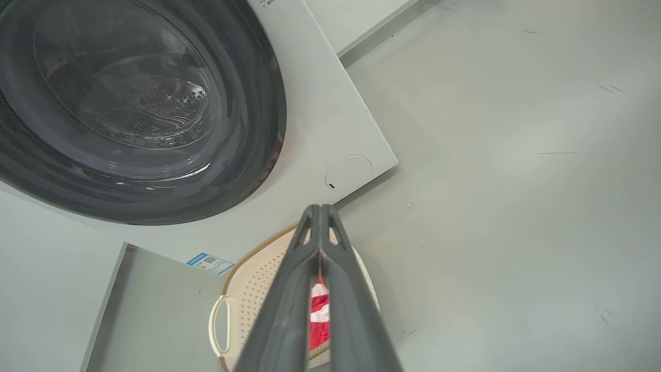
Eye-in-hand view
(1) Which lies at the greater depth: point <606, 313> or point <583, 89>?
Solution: point <583, 89>
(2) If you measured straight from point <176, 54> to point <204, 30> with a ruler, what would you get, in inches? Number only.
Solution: 3.2
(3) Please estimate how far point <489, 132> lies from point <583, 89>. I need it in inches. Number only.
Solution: 6.6
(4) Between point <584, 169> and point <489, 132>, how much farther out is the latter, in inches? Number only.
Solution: 5.2
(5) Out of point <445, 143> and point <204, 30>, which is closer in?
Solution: point <204, 30>
